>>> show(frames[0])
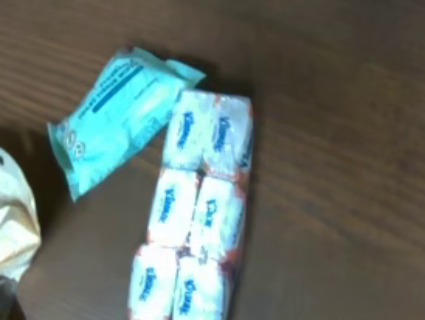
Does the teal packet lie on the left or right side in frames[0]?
left

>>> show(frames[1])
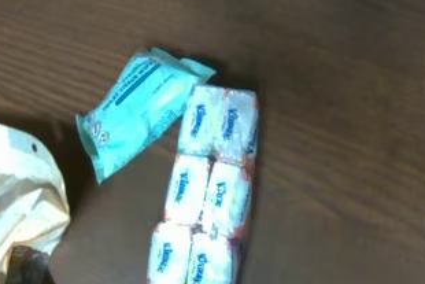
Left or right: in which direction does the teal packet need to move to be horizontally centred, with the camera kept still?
right

